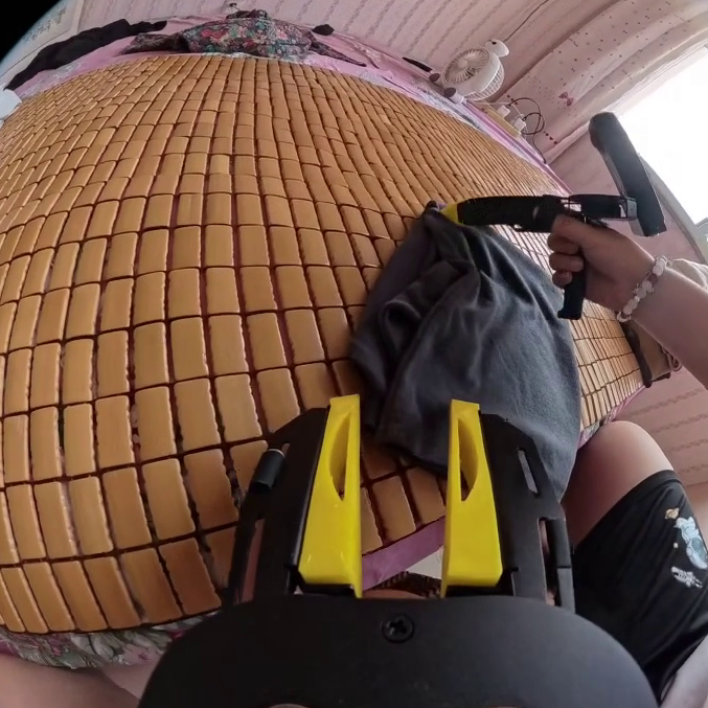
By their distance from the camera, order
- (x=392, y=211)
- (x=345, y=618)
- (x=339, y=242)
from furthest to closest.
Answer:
(x=392, y=211) > (x=339, y=242) > (x=345, y=618)

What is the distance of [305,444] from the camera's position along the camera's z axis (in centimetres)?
9.4

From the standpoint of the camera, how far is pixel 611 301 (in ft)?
0.646

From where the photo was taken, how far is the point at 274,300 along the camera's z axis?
18.1cm

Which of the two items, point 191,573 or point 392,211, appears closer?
point 191,573

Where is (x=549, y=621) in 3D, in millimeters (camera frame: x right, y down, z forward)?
(35, 51, 32)

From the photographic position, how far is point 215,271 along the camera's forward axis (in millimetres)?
177

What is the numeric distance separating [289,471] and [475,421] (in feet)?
0.216

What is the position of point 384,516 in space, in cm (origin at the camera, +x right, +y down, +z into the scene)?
(1.4, 8.7, 14.2)

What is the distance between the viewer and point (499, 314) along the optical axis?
21.4 centimetres

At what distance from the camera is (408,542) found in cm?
15.1

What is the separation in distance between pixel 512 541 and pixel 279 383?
0.439 ft

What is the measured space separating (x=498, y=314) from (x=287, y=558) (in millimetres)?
217

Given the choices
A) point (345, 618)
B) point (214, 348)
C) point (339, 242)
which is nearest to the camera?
point (345, 618)

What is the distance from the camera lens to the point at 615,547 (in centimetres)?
17.4

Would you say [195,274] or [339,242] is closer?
[195,274]

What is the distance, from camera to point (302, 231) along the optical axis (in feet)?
0.712

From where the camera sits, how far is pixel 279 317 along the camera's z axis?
178 mm

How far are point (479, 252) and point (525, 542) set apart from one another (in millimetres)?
244

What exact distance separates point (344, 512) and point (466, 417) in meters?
0.057

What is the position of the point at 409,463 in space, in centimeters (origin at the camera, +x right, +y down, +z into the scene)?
(3.1, 6.4, 16.1)

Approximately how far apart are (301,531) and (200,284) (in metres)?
0.157

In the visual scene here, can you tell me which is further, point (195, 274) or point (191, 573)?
point (195, 274)
